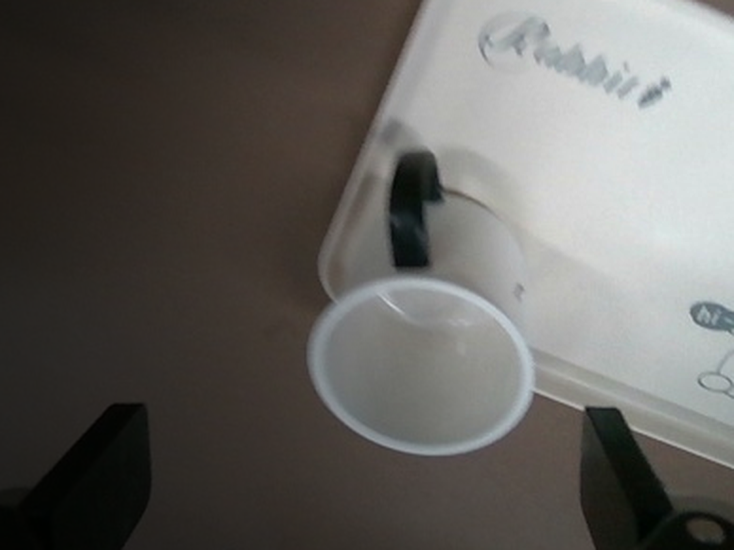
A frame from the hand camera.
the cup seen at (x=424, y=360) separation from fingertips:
0.22 m
